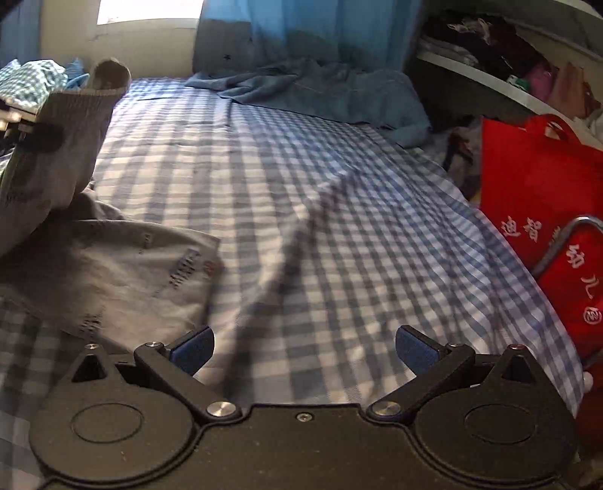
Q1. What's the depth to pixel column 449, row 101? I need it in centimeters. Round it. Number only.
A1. 110

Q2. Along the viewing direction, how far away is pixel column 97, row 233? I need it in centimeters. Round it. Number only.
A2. 26

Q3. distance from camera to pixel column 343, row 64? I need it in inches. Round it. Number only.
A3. 41

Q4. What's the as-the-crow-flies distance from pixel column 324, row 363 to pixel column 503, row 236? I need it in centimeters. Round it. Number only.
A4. 52

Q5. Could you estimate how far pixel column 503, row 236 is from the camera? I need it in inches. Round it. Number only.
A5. 20

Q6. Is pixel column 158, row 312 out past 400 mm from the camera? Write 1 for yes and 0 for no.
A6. 0

